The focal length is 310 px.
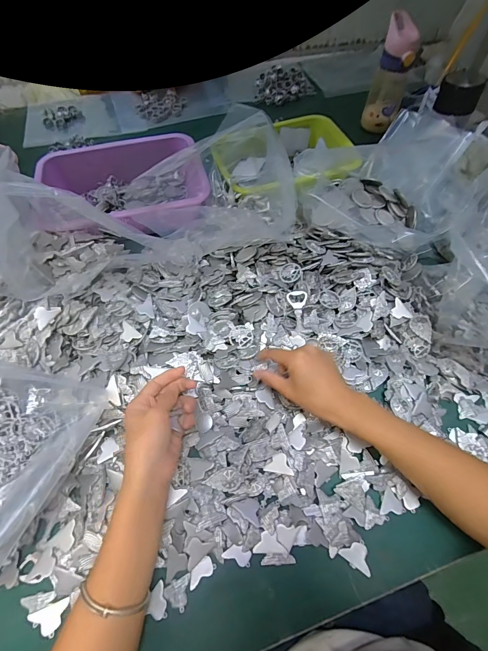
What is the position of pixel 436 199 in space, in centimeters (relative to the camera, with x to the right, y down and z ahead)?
(35.1, -22.9, 58.0)

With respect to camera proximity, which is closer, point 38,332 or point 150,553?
point 150,553

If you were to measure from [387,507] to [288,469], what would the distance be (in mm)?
119

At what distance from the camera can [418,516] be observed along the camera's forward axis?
348mm

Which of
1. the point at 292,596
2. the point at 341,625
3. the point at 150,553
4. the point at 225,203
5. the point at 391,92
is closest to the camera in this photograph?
the point at 150,553

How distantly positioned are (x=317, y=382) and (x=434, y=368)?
21.2cm

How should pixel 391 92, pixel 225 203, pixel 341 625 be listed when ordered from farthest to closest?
pixel 391 92, pixel 225 203, pixel 341 625

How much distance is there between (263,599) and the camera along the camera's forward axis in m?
0.314

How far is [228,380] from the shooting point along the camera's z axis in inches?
16.34

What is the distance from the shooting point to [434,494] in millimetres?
314

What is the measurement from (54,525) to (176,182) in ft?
2.056

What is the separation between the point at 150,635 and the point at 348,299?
46.1 cm

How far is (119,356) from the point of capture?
0.397 m

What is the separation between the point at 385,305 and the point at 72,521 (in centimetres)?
48.2

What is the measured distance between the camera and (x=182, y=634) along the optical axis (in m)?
0.301

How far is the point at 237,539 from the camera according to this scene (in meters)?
0.339

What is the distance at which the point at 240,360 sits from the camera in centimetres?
43.2

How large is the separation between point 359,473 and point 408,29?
844mm

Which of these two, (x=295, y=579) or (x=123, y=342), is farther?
(x=123, y=342)

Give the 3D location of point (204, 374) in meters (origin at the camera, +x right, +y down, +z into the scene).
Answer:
(-0.052, 0.064, 0.404)

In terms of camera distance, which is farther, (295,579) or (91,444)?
(91,444)

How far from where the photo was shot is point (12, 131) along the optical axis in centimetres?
78.4

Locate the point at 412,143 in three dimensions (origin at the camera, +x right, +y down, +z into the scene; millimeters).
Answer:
(315, -340, 598)
